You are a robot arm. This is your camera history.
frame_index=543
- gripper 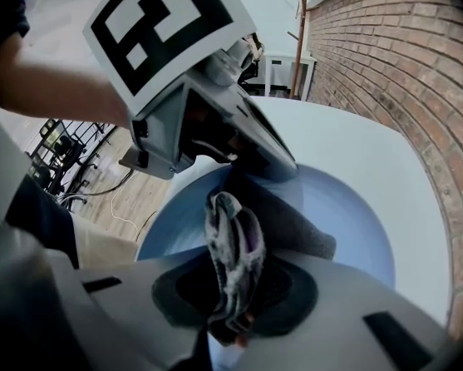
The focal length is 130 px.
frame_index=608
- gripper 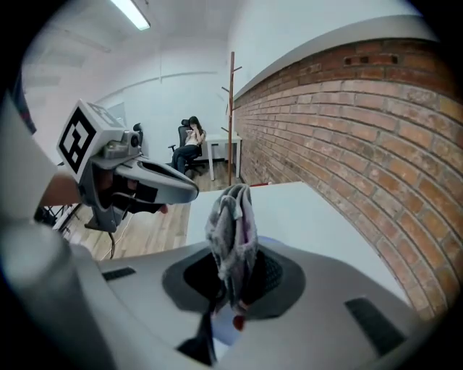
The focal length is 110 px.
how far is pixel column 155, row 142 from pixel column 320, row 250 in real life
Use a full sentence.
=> Pixel column 320, row 250 and pixel column 155, row 142 are 318.5 cm apart.
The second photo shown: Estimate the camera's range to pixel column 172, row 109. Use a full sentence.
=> Seen from the camera, pixel column 172, row 109 lies at a depth of 196.4 cm.
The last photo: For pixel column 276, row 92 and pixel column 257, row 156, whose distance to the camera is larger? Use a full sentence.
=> Between pixel column 276, row 92 and pixel column 257, row 156, the one lying at greater depth is pixel column 257, row 156.
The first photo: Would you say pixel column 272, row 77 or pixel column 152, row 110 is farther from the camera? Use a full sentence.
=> Comparing pixel column 152, row 110 and pixel column 272, row 77, the more distant object is pixel column 272, row 77.
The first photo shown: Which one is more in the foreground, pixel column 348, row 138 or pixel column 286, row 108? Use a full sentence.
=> Out of pixel column 348, row 138 and pixel column 286, row 108, closest to the camera is pixel column 348, row 138.
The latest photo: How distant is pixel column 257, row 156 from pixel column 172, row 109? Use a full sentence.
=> As the crow flies, pixel column 172, row 109 to pixel column 257, row 156 is 224.0 cm.
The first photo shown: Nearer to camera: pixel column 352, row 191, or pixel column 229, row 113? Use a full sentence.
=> Measured from the camera, the closer of pixel column 352, row 191 and pixel column 229, row 113 is pixel column 229, row 113.
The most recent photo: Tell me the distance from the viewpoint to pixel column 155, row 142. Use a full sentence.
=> The camera sees pixel column 155, row 142 at a depth of 221.6 cm.
